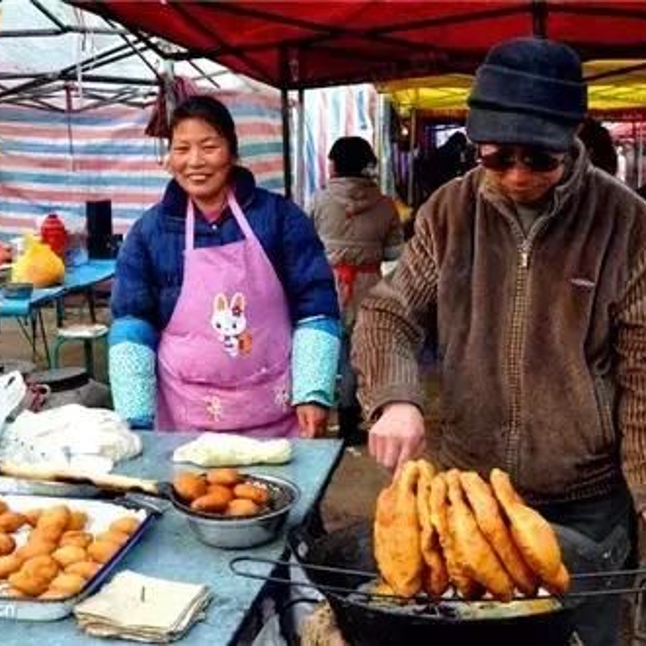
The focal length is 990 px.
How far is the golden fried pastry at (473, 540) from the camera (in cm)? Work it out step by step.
Endpoints: (445, 473), (502, 600)
Actual size ≈ 20.4 cm
Size in pixels = √((502 - 445)² + (600 - 473)²) = 139 px
Distance from the camera = focal length · actual size / size in pixels = 990 · 20.4 / 139 = 145.3 cm
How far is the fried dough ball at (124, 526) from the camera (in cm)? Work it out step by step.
Endpoints: (112, 522), (137, 528)
Actual size ≈ 4.9 cm
Size in pixels = √((137 - 112)² + (528 - 522)²) = 26 px
Distance from the camera = focal length · actual size / size in pixels = 990 · 4.9 / 26 = 186.6 cm
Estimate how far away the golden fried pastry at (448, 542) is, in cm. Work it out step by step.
Endpoints: (433, 483), (470, 599)
Actual size ≈ 18.1 cm
Size in pixels = √((470 - 433)² + (599 - 483)²) = 122 px
Distance from the camera = focal length · actual size / size in pixels = 990 · 18.1 / 122 = 146.9 cm
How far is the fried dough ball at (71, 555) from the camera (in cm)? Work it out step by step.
Endpoints: (55, 560), (84, 549)
Actual size ≈ 5.4 cm
Size in pixels = √((84 - 55)² + (560 - 549)²) = 31 px
Distance from the camera = focal length · actual size / size in pixels = 990 · 5.4 / 31 = 172.5 cm
